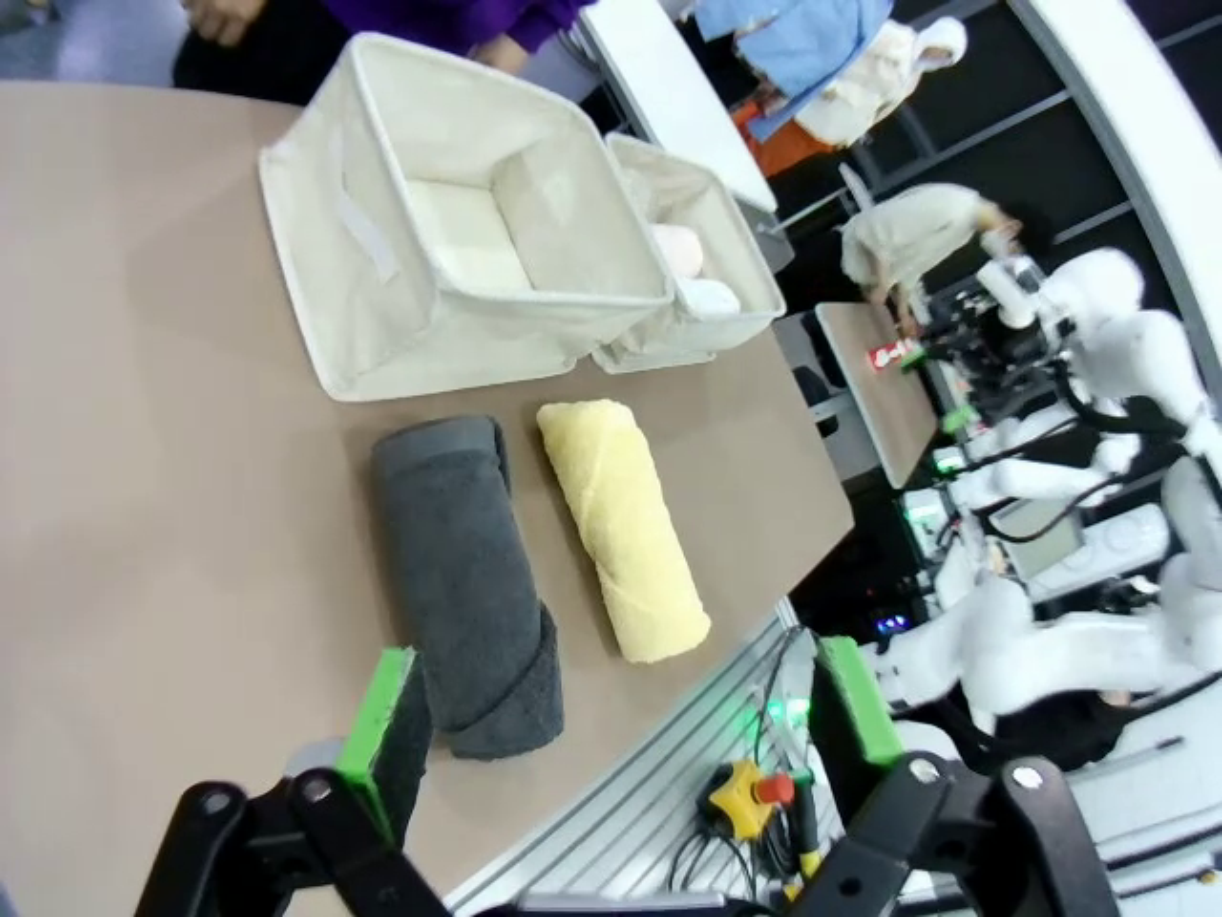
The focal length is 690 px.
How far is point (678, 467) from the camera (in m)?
0.742
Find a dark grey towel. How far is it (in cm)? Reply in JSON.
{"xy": [468, 585], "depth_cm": 38.8}
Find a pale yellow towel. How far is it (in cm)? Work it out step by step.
Position in the image: (621, 524)
Endpoints: (579, 402), (675, 656)
Size in pixels = sqrt((675 - 579)**2 + (656 - 402)**2) = 272 px
Actual size ~ 21.5 cm
Distance from the camera = focal length * actual size / size in pixels = 690 * 21.5 / 272 = 54.5 cm
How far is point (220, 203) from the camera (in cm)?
40.8
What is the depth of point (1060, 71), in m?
3.061
